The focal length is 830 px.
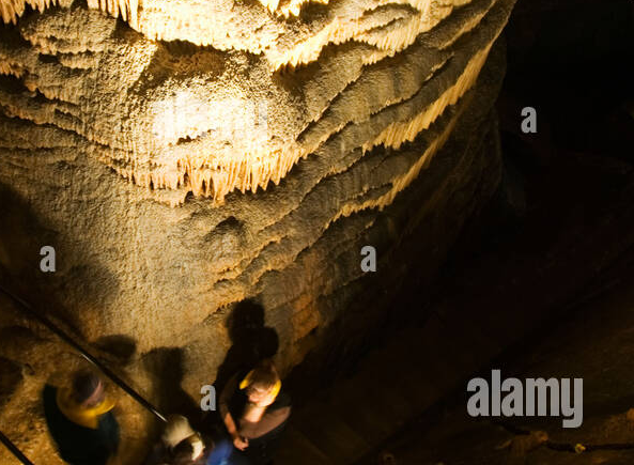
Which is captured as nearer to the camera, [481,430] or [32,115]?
[32,115]

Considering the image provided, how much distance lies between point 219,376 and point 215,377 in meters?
0.03

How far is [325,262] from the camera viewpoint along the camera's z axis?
576 cm

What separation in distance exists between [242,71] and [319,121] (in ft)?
2.23

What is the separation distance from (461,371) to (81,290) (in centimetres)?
363

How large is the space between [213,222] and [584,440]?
2418 mm

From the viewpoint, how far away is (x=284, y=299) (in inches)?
220

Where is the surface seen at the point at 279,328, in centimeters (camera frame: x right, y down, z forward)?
(-26, 64, 566)

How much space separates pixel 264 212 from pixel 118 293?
1040 mm

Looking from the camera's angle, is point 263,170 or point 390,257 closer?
point 263,170

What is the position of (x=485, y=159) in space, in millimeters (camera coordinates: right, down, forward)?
(1507, -672, 7715)

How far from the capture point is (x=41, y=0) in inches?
173

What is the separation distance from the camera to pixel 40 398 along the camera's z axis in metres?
5.11

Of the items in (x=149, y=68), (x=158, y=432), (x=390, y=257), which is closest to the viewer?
(x=149, y=68)

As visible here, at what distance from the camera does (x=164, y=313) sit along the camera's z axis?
203 inches

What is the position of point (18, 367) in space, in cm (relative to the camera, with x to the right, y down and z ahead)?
(-189, 86, 511)

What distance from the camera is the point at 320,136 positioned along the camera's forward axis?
17.1ft

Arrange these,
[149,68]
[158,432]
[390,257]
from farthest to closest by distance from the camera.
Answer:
[390,257] → [158,432] → [149,68]

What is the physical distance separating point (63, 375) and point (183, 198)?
4.54 ft

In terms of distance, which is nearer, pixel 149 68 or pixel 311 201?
pixel 149 68

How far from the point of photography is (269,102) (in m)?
4.83

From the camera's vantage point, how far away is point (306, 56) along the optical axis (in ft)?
16.6

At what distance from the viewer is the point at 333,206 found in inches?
218
